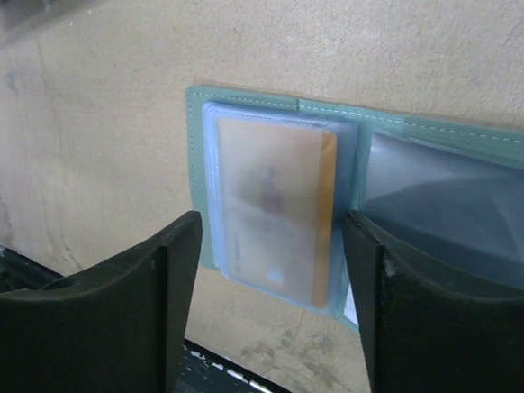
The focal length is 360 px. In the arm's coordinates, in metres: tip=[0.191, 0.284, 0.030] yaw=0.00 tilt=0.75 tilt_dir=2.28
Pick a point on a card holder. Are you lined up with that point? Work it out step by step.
Card holder: pixel (465, 194)
Where the gripper would land if lowered vertically: (289, 207)
Offset right in the picture ≈ 0.069 m
Offset up in the picture ≈ 0.019 m
Picture right, in the arm's axes = (cos(yaw), sin(yaw)) = (cos(0.00), sin(0.00)) = (1.000, 0.000)
Picture up, in the arm's axes = (-sin(yaw), cos(yaw)) = (0.000, 1.000)
Move = offset right · picture right + offset up · picture up = 0.069 · (1.000, 0.000) + 0.019 · (0.000, 1.000) = (0.069, 0.019) m
Goal = tip + move = (0.191, 0.284) + (0.069, 0.019) = (0.260, 0.303) m
Distance to move = √(0.069² + 0.019²) = 0.072 m
Lined up (within 0.02 m)? 0.072 ≥ 0.02, so no
